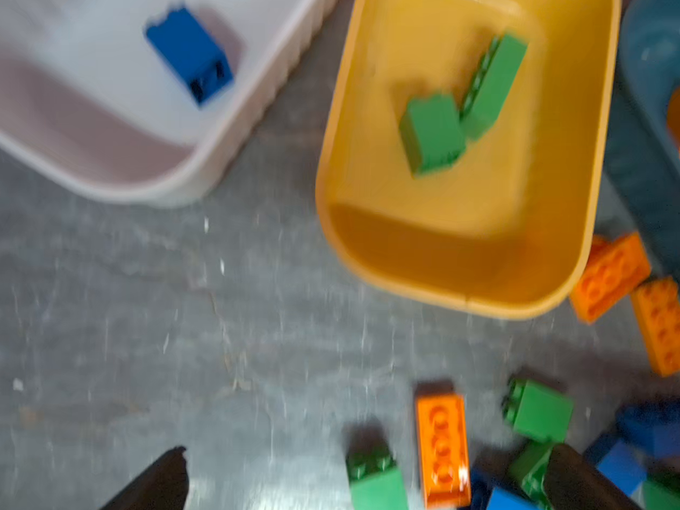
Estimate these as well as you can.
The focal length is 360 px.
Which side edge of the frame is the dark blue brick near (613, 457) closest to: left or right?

right

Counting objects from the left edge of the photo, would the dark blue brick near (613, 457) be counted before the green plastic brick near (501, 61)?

no

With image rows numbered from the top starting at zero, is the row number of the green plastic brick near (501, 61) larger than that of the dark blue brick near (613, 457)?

no

